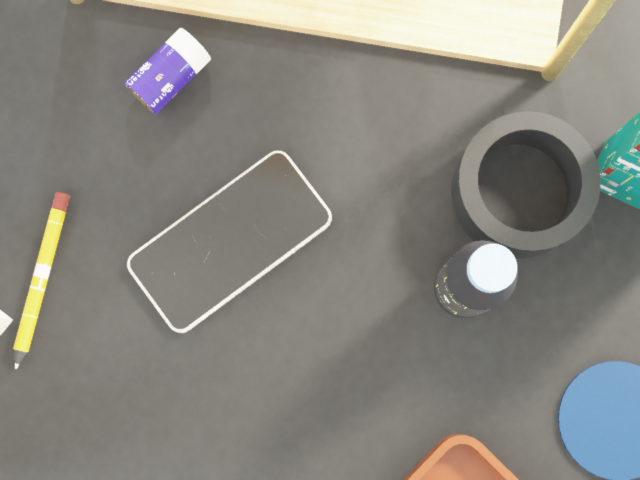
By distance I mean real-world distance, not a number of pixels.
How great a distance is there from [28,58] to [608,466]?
21.42 inches

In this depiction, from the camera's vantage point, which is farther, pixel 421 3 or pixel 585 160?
pixel 421 3

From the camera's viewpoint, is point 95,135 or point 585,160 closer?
point 585,160

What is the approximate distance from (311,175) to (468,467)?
25.1 centimetres

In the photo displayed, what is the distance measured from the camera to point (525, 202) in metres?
0.809

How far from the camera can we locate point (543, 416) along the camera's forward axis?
0.786 metres

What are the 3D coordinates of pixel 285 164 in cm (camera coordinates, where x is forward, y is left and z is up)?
(80.5, 2.7, 5.8)

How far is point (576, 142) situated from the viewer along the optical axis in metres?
0.767

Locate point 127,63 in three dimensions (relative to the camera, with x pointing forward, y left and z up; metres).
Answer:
(0.825, 0.152, 0.139)

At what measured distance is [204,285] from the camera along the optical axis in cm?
79.2

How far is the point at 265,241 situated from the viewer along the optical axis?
79.7 centimetres

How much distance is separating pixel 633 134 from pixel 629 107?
117mm

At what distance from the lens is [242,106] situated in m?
0.820

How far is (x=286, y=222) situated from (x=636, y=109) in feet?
0.944

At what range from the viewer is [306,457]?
30.81 inches

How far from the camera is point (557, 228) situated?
758mm
